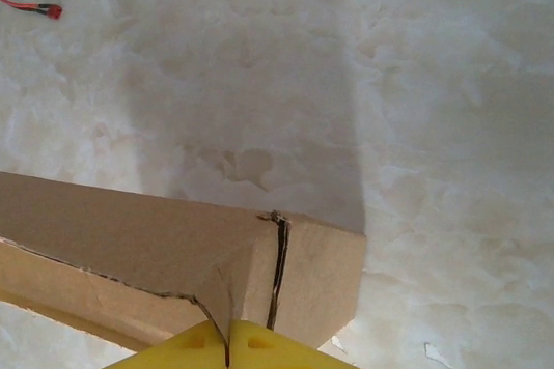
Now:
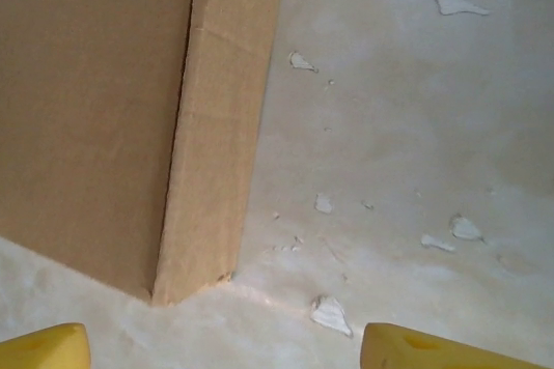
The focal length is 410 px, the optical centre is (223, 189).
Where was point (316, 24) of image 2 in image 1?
[353, 325]
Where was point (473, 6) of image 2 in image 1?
[444, 360]
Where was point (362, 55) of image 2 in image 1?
[376, 357]
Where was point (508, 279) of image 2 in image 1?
out of view
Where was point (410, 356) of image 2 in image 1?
on the gripper
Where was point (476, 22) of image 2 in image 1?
out of view
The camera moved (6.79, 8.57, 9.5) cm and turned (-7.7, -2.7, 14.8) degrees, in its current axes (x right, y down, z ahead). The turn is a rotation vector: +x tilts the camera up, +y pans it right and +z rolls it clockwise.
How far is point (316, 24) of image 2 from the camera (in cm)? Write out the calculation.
Match in image 1: (353, 325)
Lens distortion: small
With the camera's turn undone = (353, 325) rotated by (7.7, 2.7, -14.8) degrees = (394, 229)
Disparity in y = 229 - 24 = 205 px
Pixels from centre = 229 - 189 = 40 px
Depth = (focal length * move down - pixels from centre * move ahead) / disparity = (410 * 8.57 - 40 * 9.5) / 205 = (3513.7 - 380) / 205 = 3133.7 / 205 = 15.3 cm
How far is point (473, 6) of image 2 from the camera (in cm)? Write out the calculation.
Match in image 1: (444, 360)
Lens distortion: small
With the camera's turn undone = (444, 360) rotated by (7.7, 2.7, -14.8) degrees = (490, 240)
Disparity in y = 240 - 6 = 234 px
Pixels from centre = 240 - 189 = 51 px
Depth = (focal length * move down - pixels from centre * move ahead) / disparity = (410 * 8.57 - 51 * 9.5) / 234 = (3513.7 - 484.5) / 234 = 3029.2 / 234 = 12.9 cm
